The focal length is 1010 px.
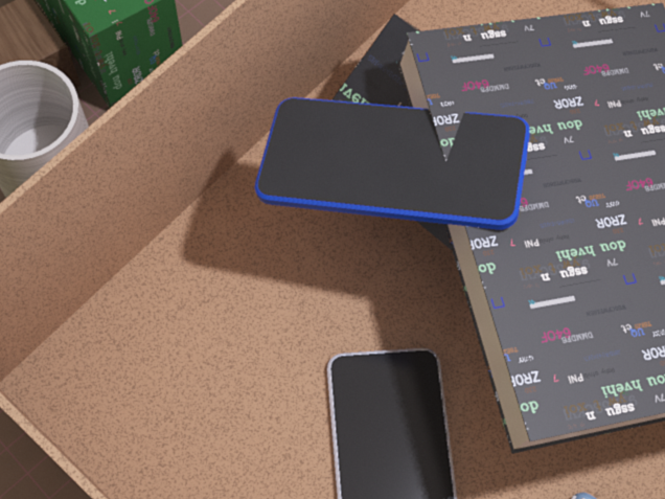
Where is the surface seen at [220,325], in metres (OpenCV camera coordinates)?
(-0.074, 0.050, 0.665)

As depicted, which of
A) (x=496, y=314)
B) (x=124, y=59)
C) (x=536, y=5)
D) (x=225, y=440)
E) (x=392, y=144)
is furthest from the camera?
(x=536, y=5)

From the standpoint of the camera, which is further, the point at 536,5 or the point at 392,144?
the point at 536,5

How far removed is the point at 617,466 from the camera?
64.0cm

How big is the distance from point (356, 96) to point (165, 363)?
0.21 m

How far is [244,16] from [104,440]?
0.28 m

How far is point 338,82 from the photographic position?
739 mm

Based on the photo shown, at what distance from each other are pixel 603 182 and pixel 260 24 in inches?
8.57

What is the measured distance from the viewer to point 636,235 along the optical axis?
55.1 centimetres

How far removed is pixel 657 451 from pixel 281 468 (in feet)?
0.78

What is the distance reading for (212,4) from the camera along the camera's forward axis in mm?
764

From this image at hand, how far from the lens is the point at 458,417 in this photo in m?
0.65

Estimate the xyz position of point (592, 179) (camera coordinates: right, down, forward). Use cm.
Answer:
(14.4, -3.9, 56.2)

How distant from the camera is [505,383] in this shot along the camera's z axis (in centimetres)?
52.3

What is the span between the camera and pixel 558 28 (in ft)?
1.97

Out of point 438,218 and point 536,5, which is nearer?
point 438,218

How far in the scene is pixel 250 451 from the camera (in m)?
0.64
